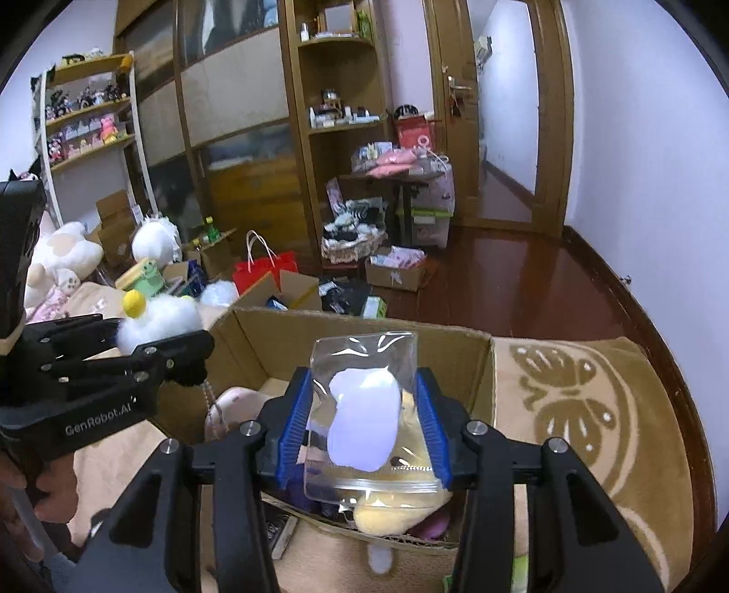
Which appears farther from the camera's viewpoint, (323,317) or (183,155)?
(183,155)

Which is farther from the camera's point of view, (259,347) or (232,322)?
(259,347)

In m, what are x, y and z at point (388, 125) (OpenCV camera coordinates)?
(0.128, -0.892, 1.214)

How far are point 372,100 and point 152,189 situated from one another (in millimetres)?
1460

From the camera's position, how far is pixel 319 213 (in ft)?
4.211

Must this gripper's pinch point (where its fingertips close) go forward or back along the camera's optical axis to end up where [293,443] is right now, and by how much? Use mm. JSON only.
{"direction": "back", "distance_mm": 50}

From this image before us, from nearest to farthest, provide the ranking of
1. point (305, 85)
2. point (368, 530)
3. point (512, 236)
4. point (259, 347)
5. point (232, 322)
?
point (368, 530) < point (232, 322) < point (259, 347) < point (305, 85) < point (512, 236)

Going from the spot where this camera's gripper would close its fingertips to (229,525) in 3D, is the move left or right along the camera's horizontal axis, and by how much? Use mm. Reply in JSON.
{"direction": "left", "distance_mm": 29}

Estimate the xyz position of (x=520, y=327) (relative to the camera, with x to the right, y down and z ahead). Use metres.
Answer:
(0.633, 0.098, 1.007)

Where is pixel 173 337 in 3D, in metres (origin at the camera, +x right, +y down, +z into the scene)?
(-0.106, 0.020, 0.132)

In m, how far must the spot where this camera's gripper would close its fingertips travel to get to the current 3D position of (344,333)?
0.104

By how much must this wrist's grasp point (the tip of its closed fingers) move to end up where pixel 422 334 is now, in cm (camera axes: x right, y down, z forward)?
(4.3, -1.3, 7.7)

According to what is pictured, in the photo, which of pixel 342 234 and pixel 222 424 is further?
pixel 342 234

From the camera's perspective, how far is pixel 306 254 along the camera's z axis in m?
1.484

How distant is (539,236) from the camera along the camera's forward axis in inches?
64.78

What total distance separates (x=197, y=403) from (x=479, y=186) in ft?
6.226

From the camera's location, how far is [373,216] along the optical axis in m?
1.342

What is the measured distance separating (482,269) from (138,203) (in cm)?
219.2

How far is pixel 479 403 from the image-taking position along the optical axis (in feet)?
0.634

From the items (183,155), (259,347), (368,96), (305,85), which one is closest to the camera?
(259,347)

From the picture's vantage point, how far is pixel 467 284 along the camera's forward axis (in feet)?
4.094

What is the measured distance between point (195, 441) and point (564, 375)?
406mm

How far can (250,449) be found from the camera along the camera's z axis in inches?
2.60

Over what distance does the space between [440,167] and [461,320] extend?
27.45 inches

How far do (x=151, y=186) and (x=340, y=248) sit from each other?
140.5cm

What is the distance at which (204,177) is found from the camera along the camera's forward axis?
4.331 ft

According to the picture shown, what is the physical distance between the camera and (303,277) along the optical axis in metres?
0.869
